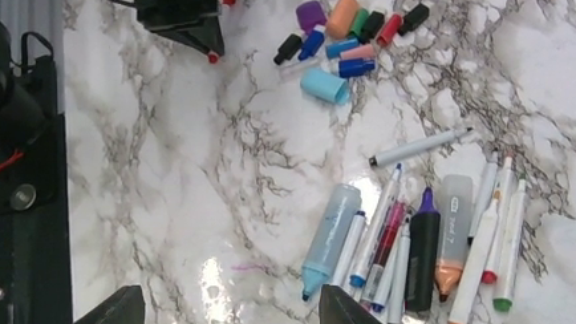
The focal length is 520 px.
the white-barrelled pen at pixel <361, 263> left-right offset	Right by 9 centimeters
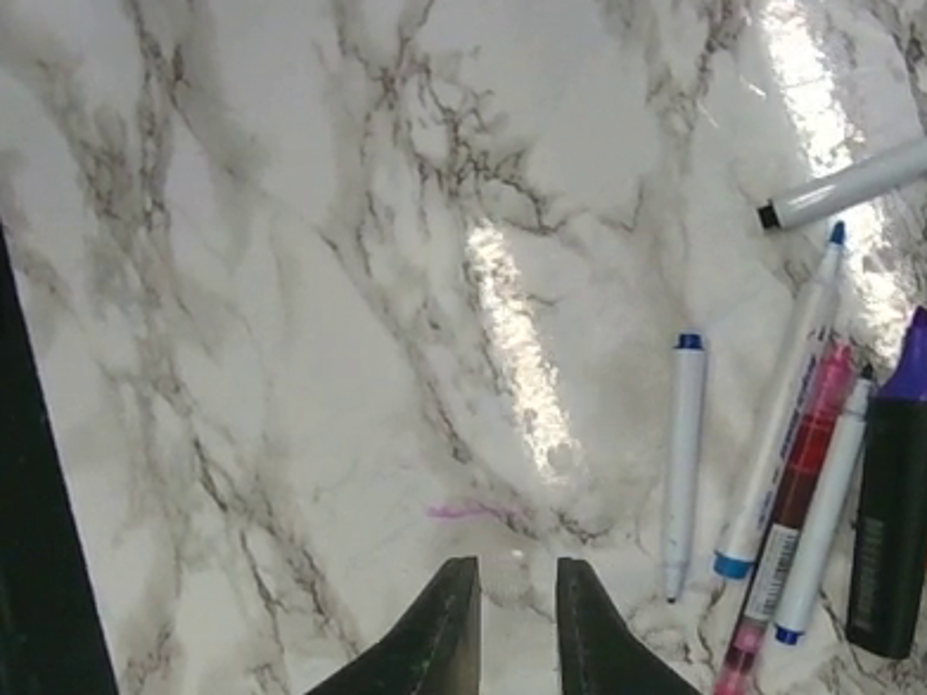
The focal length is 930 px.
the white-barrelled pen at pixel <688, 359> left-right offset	Right by 5 centimeters
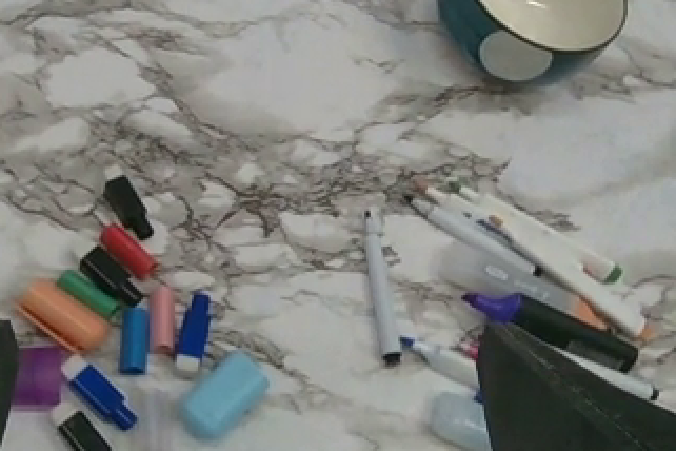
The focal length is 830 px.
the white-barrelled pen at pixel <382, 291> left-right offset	Right by 6 centimeters
